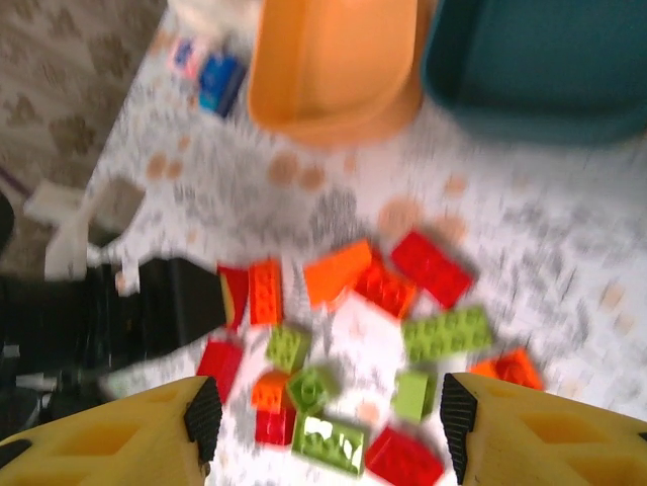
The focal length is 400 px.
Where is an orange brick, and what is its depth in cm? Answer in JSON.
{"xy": [266, 299], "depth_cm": 38.0}
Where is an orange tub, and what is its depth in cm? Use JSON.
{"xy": [336, 80], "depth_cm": 40.8}
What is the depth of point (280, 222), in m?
0.41
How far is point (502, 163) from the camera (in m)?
0.31
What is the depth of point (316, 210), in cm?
38.8
